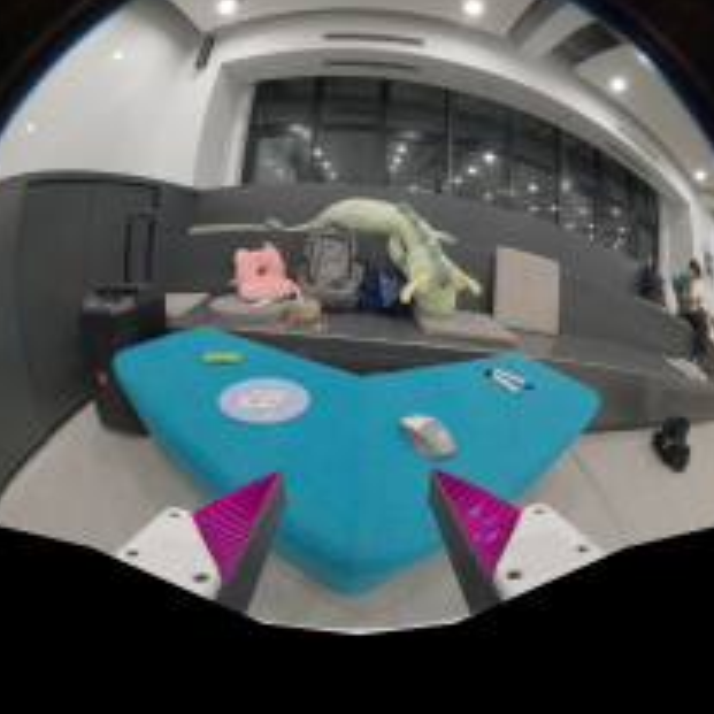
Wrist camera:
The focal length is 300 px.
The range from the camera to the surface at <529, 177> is 8 feet.
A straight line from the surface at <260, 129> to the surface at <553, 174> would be 11 feet long.
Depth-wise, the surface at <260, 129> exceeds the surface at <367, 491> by 6 feet.
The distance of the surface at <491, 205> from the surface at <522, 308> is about 6 feet.
